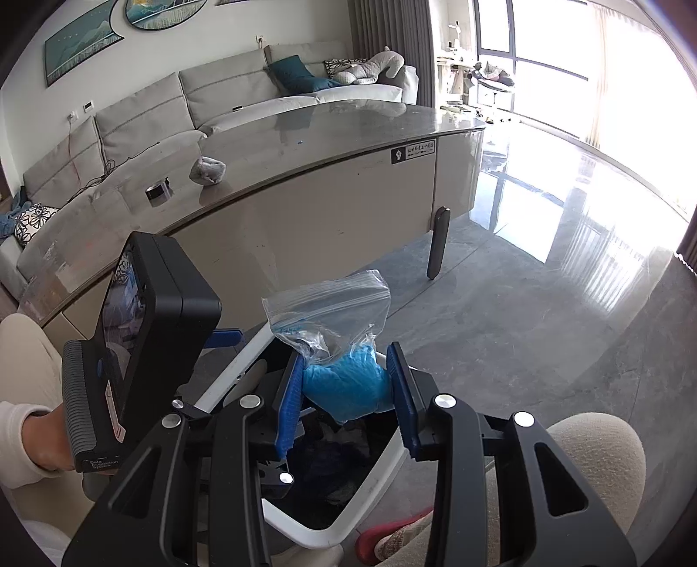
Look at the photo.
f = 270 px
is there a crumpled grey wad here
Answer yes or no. Yes.
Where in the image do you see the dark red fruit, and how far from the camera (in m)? There isn't a dark red fruit in this view.
